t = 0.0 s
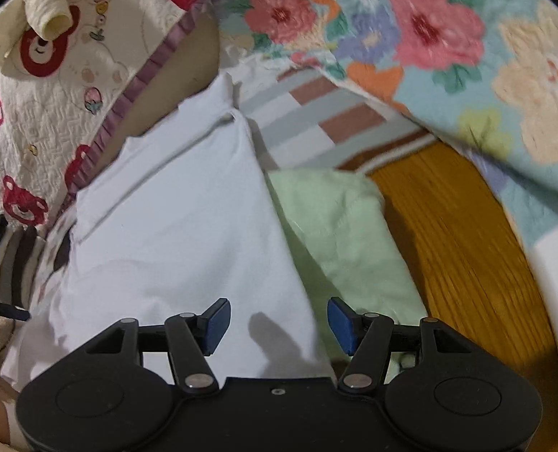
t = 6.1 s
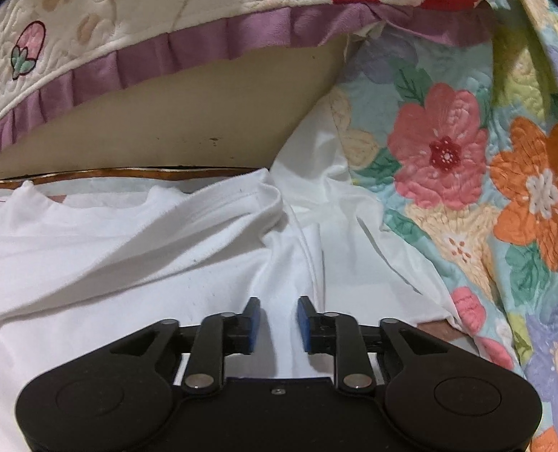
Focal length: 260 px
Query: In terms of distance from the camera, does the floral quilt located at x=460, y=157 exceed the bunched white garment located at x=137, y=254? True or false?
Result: True
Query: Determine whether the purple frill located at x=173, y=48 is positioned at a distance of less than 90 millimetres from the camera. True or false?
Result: False
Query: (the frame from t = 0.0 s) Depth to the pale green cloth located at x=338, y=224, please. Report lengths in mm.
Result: 183 millimetres, roughly.
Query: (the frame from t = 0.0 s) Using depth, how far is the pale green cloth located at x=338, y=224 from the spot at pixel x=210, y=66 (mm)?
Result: 635 millimetres
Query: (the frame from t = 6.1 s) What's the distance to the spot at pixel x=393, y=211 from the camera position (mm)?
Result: The spot at pixel x=393, y=211 sits about 293 millimetres away.
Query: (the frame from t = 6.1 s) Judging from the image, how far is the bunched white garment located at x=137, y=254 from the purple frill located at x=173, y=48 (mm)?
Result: About 200 millimetres.
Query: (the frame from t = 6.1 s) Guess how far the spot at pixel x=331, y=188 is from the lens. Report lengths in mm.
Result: 294 millimetres or so.
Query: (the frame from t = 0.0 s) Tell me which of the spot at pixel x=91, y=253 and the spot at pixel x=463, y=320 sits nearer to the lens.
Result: The spot at pixel x=463, y=320 is closer to the camera.
